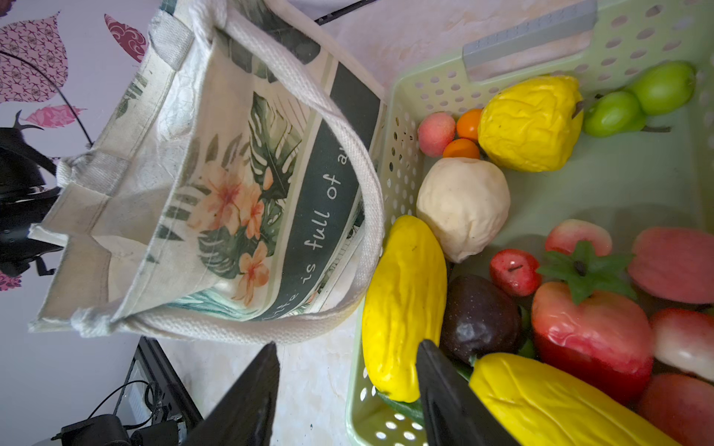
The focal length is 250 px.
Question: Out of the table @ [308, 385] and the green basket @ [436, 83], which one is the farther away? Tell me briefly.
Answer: The table is deeper.

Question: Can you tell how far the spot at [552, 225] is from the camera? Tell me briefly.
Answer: It's roughly 20 cm from the lens.

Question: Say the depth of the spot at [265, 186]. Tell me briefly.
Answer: The spot at [265, 186] sits about 17 cm away.

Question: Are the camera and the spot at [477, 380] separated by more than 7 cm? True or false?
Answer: True.

